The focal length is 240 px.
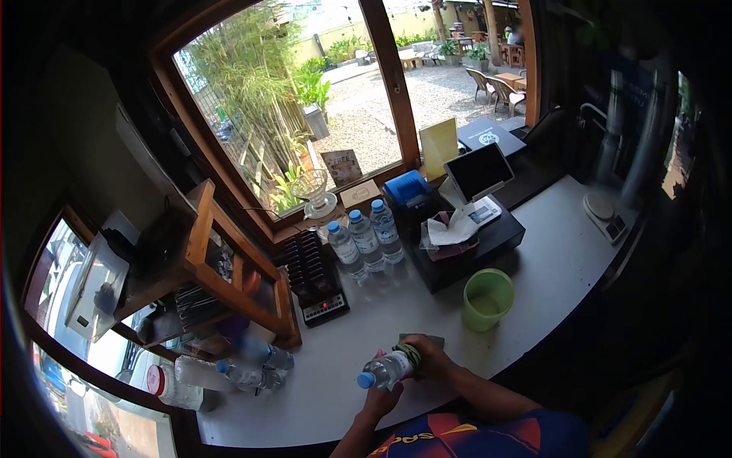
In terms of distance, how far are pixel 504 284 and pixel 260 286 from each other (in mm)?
681

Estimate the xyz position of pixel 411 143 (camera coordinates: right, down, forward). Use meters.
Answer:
(0.184, -0.308, 0.862)

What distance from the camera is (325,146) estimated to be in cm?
400.8

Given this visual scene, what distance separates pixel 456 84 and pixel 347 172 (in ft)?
17.150

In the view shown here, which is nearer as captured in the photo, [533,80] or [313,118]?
[533,80]

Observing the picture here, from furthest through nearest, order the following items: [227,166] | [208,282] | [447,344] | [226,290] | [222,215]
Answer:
[227,166] → [222,215] → [447,344] → [226,290] → [208,282]

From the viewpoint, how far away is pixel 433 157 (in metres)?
0.745

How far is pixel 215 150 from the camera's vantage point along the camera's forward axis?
633mm

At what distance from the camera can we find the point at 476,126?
1038 millimetres

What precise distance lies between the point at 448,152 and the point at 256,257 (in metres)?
0.727

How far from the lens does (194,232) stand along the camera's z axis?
38.1cm

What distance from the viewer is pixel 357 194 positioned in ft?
2.345

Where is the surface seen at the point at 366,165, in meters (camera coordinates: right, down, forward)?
(0.041, -0.797, 3.201)

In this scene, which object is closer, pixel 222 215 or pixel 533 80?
pixel 222 215

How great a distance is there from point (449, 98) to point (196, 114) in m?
4.626

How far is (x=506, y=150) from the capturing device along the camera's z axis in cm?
82.6

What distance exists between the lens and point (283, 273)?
80.4cm

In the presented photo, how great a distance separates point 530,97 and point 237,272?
1452 millimetres

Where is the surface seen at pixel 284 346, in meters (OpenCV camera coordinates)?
(-0.243, 0.381, 0.620)

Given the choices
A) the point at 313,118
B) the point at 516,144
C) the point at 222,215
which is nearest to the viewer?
the point at 222,215

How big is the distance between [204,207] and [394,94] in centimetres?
68.6

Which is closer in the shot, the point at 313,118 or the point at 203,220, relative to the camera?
the point at 203,220

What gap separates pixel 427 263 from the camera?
618 mm
